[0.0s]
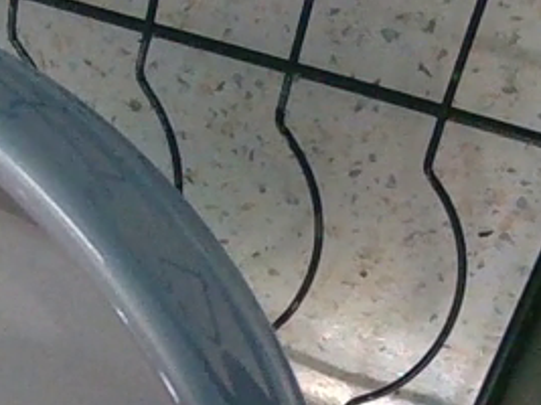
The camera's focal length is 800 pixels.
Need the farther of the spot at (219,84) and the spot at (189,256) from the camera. The spot at (219,84).
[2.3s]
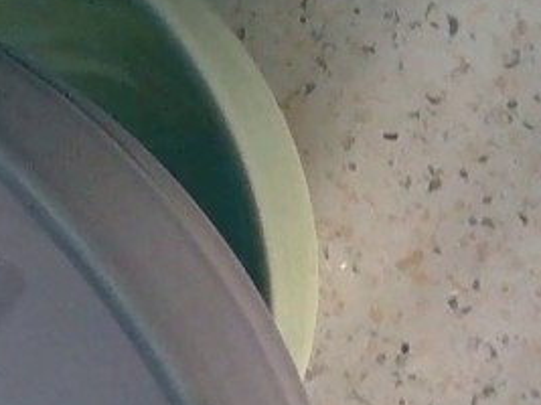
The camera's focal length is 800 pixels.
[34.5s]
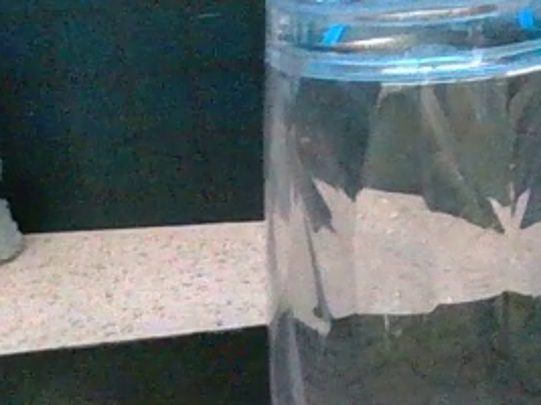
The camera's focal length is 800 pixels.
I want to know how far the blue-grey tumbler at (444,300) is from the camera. The blue-grey tumbler at (444,300) sits about 14.5 centimeters away.
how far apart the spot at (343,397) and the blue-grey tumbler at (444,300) That's roughly 3.2 centimeters.
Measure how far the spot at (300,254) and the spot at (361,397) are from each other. Approximately 3.3 centimeters.
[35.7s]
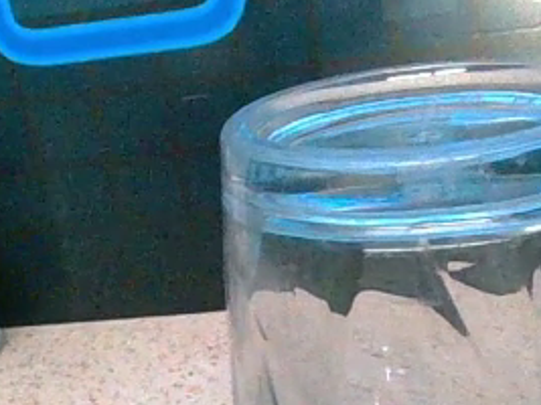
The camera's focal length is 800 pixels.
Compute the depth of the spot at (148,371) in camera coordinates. It's 38.3 centimeters away.
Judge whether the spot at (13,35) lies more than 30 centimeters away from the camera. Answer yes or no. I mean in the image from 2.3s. no
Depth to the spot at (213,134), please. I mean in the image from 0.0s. Looks like 21.7 centimeters.
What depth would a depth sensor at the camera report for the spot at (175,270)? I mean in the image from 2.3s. 7.5 centimeters.
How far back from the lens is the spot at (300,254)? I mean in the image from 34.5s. It's about 15.2 centimeters away.
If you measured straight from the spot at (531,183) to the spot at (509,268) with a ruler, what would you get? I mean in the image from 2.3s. Close to 2.1 centimeters.
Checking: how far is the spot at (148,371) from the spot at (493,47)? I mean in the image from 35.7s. Close to 22.4 centimeters.
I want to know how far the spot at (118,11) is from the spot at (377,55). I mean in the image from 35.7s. The distance is about 12.5 centimeters.
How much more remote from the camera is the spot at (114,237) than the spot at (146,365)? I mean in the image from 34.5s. It's 24.2 centimeters deeper.
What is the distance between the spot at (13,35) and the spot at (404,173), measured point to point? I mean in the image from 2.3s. Looks like 9.7 centimeters.
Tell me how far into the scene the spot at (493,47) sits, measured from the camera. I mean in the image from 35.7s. Its depth is about 37.9 centimeters.
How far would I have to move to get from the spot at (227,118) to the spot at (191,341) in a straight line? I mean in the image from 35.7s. Approximately 11.5 centimeters.
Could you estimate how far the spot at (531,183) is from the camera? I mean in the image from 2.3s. About 18.6 centimeters from the camera.
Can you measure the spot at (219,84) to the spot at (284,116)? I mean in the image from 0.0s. The distance is about 1.9 centimeters.
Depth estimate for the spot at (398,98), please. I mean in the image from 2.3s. Estimated at 19.3 centimeters.
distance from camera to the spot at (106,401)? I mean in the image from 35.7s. Estimated at 36.1 centimeters.
